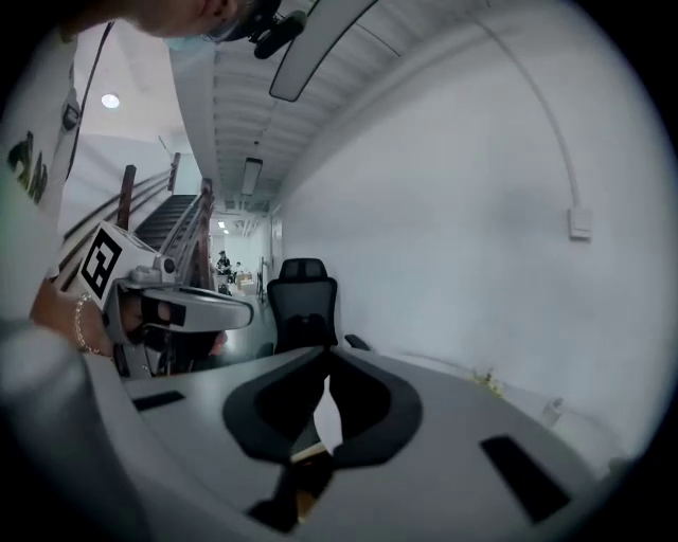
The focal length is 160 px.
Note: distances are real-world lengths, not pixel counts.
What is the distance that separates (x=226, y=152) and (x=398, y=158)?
2.232m

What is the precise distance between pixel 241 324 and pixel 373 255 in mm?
914

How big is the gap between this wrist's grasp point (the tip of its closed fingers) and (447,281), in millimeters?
695

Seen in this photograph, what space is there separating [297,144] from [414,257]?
2.033 metres

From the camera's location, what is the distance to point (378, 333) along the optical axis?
96.9cm

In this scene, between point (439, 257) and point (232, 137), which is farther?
point (232, 137)

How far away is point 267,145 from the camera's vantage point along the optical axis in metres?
1.657

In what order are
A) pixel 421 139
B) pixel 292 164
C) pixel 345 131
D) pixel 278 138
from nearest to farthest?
pixel 421 139 → pixel 345 131 → pixel 278 138 → pixel 292 164

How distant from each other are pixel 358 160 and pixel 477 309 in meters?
1.144

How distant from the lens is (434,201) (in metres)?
0.629

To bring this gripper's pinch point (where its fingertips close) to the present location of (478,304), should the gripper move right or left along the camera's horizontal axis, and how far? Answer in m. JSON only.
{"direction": "right", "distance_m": 0.549}

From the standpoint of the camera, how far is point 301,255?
1.983m

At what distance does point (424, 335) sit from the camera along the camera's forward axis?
0.710m

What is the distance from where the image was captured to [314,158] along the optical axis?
158.3 centimetres

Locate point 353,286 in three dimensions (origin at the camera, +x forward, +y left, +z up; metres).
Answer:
(1.160, -0.105, -0.134)

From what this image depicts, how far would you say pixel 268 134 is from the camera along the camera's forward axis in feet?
4.803

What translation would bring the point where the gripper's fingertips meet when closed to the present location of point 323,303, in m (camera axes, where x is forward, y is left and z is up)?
(1.099, 0.110, -0.218)

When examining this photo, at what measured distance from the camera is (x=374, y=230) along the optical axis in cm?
96.1

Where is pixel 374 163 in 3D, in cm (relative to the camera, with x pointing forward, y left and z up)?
(90.2, -22.7, 66.8)

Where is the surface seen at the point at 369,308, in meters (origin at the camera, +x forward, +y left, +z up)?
(1.038, -0.202, -0.271)

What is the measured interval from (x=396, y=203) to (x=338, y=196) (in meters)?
0.590

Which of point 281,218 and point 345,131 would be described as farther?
point 281,218

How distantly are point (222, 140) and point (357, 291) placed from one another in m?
2.285

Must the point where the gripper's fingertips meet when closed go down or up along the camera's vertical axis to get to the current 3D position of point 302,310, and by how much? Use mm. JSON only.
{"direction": "down", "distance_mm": 270}

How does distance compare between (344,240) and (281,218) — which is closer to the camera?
(344,240)

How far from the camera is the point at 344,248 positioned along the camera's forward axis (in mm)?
1221

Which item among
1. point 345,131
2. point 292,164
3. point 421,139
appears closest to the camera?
point 421,139
